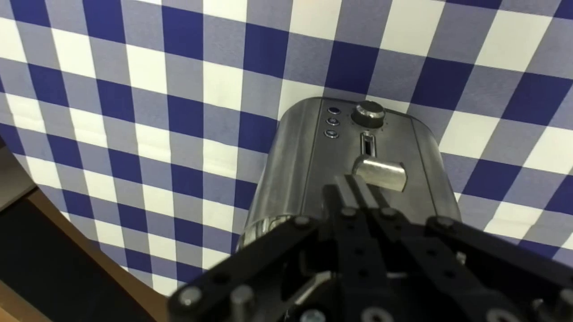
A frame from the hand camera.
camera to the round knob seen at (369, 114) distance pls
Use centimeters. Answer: The camera is 26.2 cm from the round knob seen at (369, 114).
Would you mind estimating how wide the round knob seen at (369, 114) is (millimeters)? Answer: Around 25 mm across.
